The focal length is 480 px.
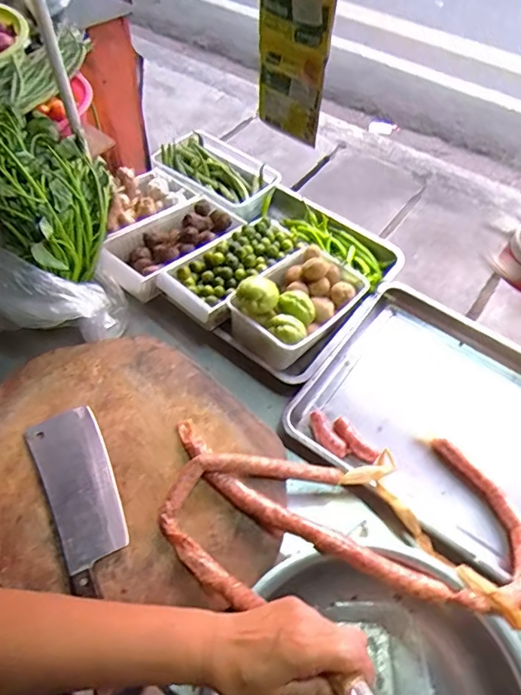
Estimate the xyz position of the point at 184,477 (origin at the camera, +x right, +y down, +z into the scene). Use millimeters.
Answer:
(-100, 172, 636)

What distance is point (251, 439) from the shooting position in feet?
2.362

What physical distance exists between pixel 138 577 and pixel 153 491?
0.347ft

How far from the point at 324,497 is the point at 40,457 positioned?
1.401 feet

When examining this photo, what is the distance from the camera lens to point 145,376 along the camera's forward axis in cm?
75.3

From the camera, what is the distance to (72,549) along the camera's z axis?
605 mm

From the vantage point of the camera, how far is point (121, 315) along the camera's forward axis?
2.782 ft

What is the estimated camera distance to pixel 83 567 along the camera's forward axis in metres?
0.591

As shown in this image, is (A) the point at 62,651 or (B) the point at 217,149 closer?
(A) the point at 62,651

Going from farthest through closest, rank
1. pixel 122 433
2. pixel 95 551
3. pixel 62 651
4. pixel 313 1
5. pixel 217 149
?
pixel 217 149 > pixel 122 433 > pixel 95 551 > pixel 313 1 > pixel 62 651

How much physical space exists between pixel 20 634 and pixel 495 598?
0.505 meters

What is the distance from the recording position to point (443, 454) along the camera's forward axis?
79.3cm

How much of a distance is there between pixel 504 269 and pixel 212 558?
0.477 metres

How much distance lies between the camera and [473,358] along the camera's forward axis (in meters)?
0.902

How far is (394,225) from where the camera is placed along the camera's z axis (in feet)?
6.944

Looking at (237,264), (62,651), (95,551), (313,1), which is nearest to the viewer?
(62,651)

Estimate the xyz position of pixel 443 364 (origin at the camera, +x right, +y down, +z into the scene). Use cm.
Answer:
(34.4, 3.2, 90.9)

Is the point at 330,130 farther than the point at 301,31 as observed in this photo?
Yes

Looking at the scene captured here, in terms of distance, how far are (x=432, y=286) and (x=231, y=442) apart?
5.031 ft

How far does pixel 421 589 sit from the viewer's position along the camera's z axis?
58.0 cm

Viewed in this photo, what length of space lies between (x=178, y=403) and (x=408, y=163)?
82.03 inches

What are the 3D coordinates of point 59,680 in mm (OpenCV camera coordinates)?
(-152, 251, 364)
